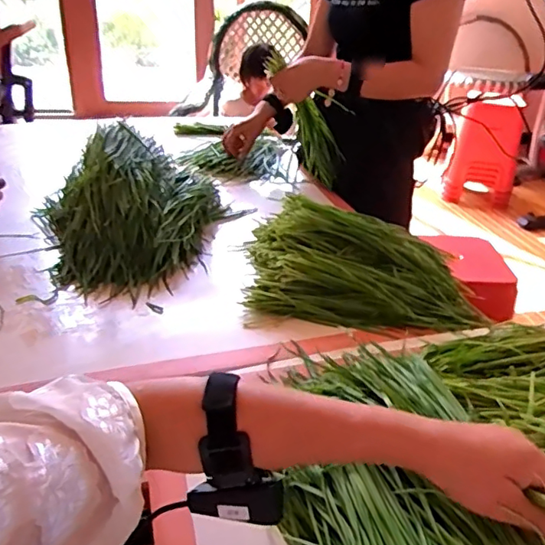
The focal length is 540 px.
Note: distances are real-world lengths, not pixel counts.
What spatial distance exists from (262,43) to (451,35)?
4.243ft

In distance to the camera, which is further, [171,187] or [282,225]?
[171,187]

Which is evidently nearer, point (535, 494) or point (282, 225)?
point (535, 494)

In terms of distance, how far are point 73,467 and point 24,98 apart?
2706 millimetres

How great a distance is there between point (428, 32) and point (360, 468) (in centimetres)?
85.7

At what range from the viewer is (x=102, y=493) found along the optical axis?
1.086 ft

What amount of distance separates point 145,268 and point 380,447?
551 millimetres

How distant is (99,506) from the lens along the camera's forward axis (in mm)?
331

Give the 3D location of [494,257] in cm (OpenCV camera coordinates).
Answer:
(59.7, -4.0, 145.8)

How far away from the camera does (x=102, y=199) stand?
0.848 metres

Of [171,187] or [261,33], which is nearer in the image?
[171,187]

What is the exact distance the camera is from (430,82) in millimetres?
1087

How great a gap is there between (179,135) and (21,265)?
0.729 metres

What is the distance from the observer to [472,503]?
36.2cm

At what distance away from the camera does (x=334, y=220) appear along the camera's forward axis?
0.826m

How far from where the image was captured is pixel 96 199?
852mm

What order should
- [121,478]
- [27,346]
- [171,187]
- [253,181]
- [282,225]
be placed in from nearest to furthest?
[121,478] < [27,346] < [282,225] < [171,187] < [253,181]

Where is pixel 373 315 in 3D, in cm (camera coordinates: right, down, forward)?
(13.9, 6.0, 75.0)

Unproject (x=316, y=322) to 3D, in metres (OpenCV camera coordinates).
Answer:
(0.061, 0.069, 0.751)

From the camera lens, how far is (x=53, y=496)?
29.4cm

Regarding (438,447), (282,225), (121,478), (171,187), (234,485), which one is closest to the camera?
(121,478)

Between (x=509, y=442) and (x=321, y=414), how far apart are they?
12.8cm

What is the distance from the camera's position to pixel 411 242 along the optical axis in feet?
2.788
